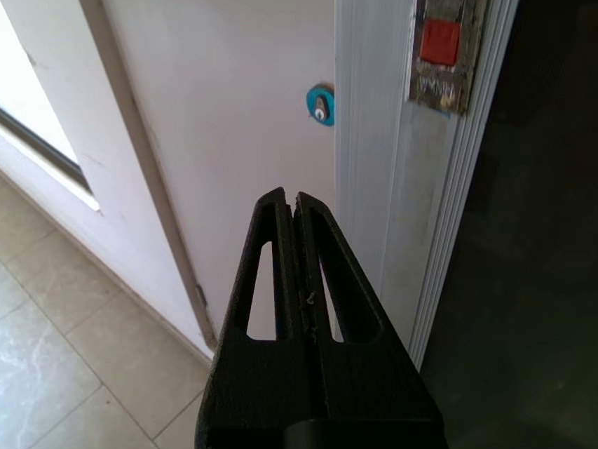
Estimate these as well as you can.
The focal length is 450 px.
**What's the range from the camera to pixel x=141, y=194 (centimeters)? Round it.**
106 cm

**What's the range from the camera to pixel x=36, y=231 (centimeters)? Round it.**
212 cm

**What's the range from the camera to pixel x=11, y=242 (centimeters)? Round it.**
208 cm

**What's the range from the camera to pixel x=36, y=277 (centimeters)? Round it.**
193 cm

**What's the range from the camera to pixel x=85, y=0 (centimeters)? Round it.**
72 cm

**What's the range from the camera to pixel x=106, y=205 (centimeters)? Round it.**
133 cm

